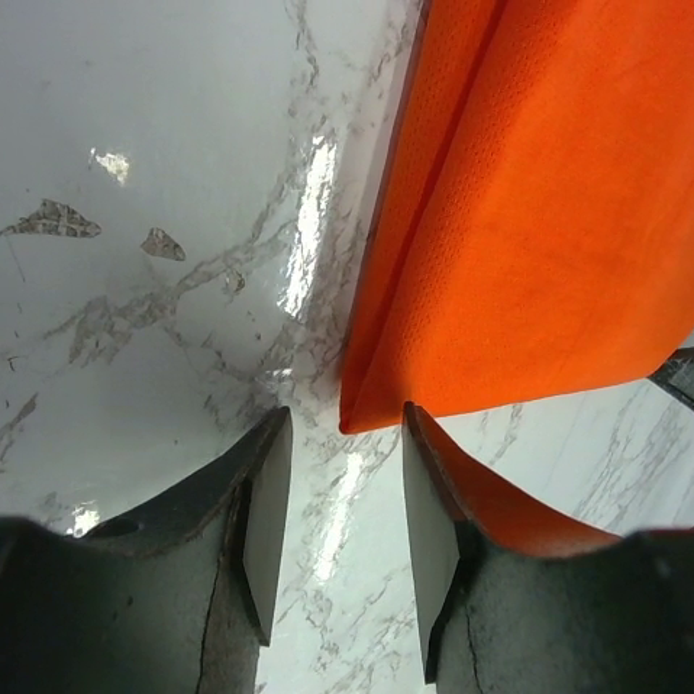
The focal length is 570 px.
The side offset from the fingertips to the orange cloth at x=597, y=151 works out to seven centimetres right.
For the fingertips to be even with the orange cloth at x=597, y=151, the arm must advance six centimetres.
